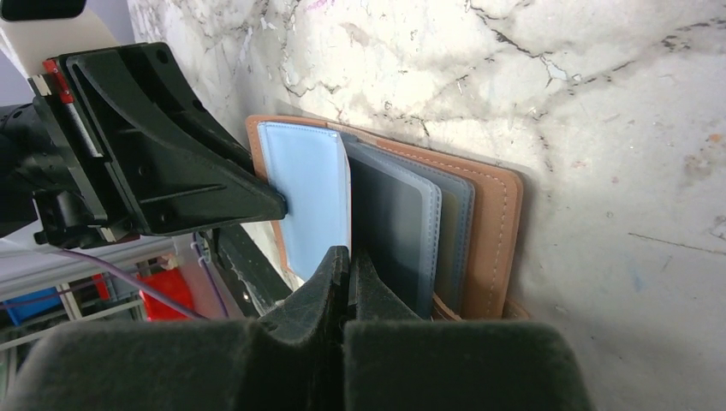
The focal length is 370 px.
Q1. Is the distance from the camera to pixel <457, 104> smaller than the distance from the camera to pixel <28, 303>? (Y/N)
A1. Y

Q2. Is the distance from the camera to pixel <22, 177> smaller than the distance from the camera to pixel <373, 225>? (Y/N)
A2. N

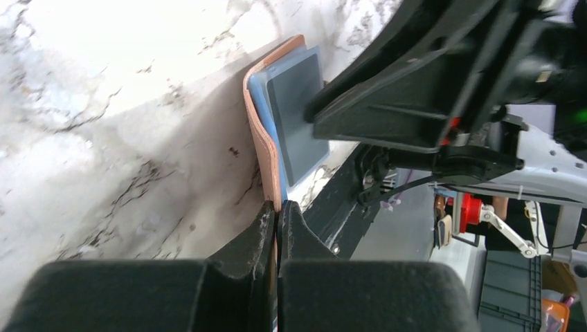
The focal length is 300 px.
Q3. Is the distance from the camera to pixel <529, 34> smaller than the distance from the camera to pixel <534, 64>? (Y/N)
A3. Y

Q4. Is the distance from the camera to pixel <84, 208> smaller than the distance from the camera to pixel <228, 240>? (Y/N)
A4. Y

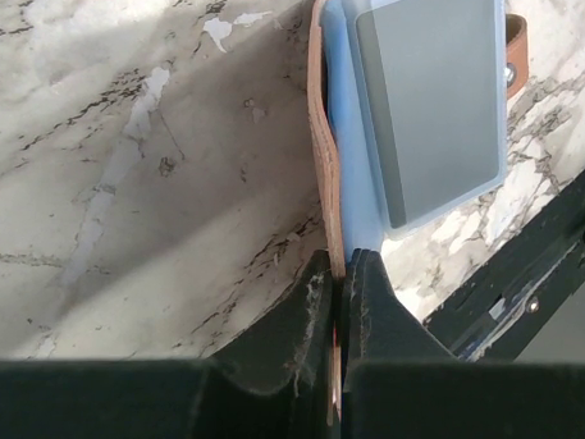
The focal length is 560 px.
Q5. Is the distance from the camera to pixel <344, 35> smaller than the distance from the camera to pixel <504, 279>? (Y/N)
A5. Y

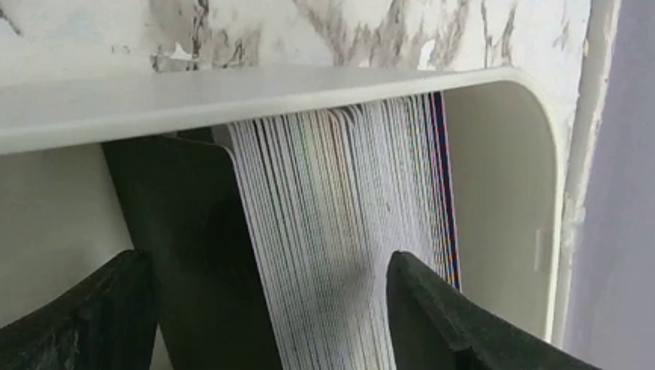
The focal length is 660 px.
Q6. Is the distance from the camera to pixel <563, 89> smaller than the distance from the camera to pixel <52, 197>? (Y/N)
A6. N

